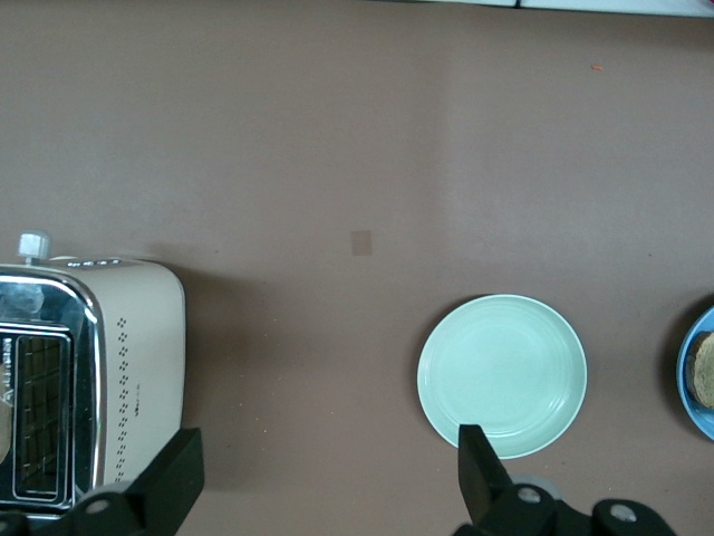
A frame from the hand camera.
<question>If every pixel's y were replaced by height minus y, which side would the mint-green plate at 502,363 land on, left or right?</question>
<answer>right</answer>
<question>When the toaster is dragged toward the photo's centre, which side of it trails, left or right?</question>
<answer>left</answer>
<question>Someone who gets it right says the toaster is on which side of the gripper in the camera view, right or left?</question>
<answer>left</answer>
